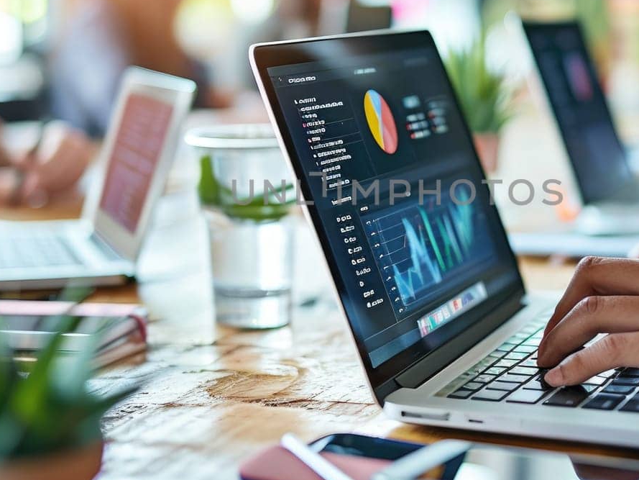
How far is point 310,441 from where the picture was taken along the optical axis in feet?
2.58

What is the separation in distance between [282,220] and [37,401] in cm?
62

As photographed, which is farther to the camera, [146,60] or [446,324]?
[146,60]

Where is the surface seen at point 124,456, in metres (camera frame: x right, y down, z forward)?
(-0.13, 0.15, 0.78)

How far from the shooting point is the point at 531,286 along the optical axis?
1278 mm

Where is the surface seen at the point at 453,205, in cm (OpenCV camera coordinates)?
(13, -3, 105)

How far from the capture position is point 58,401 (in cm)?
54

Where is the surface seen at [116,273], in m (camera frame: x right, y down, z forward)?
(-0.24, 0.04, 1.33)

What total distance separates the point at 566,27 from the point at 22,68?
113 inches

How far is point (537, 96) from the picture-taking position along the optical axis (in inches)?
68.4

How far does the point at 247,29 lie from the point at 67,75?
1588 mm

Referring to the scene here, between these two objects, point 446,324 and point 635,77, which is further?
point 635,77

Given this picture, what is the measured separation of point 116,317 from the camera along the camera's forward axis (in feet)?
3.38

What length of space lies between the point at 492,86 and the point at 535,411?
1.24 metres

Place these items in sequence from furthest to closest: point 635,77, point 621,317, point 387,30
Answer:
1. point 635,77
2. point 387,30
3. point 621,317

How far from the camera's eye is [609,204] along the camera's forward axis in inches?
69.0

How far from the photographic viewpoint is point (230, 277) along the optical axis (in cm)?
115

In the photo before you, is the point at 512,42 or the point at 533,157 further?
the point at 533,157

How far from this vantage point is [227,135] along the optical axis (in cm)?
124

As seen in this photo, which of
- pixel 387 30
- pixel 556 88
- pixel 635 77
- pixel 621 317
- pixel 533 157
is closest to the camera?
pixel 621 317

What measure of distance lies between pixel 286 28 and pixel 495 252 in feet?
9.72

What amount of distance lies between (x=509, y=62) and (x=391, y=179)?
116 centimetres

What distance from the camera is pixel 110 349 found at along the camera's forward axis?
1.00 metres
